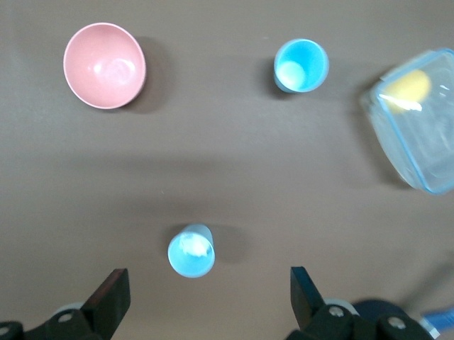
Q1. If you slide a sheet of paper up over the printed photo from its bottom edge, which of the brighter cup at (x=301, y=64) or the paler cup at (x=191, y=251) gets hidden first?
A1. the paler cup

Q2. Which way would a fan aimed from the brighter cup at (x=301, y=64) at the paler cup at (x=191, y=251) push the air, left or right as seen by the camera?
A2. left

Q3. Working up from the photo's lower edge, would the paler cup at (x=191, y=251) be met later than the brighter cup at (x=301, y=64)?
A3. no

Q4. If the brighter cup at (x=301, y=64) and the paler cup at (x=191, y=251) were swept rightward together in the camera's view, which of the paler cup at (x=191, y=251) or the brighter cup at (x=301, y=64) would be at the back, liable to be bumped from behind?
A4. the paler cup

